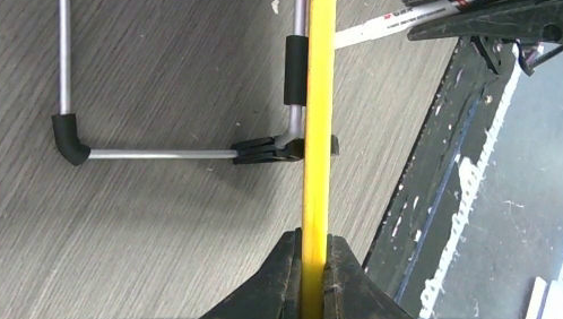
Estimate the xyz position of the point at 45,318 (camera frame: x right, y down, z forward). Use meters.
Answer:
(-0.117, 0.080, 0.248)

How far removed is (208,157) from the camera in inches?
11.92

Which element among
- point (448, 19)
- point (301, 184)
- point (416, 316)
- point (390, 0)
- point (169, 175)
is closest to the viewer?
point (448, 19)

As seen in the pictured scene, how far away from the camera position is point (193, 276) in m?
0.302

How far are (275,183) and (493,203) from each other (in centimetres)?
33.9

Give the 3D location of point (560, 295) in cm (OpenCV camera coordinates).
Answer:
(43.7, 21.3, 72.1)

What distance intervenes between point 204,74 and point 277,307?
22.8 cm

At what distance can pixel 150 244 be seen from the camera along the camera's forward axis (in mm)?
282

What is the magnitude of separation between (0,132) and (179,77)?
0.095 m

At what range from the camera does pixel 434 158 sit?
0.468 metres

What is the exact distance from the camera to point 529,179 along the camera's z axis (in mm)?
624

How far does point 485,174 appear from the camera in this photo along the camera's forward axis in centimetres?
53.8

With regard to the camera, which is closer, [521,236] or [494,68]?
[494,68]

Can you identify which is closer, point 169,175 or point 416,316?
point 169,175

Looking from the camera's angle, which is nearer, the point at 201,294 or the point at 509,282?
the point at 201,294

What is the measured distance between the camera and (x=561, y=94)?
668 millimetres

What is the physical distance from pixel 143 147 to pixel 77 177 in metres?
0.038

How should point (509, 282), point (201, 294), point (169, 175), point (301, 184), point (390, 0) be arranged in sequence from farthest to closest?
point (509, 282) → point (390, 0) → point (301, 184) → point (201, 294) → point (169, 175)

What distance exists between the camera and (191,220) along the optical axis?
29.9 cm

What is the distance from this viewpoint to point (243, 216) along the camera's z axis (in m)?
0.324

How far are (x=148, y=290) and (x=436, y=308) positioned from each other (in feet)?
1.076

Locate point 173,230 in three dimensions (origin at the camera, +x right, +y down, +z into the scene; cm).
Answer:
(-6.3, 4.2, 29.1)
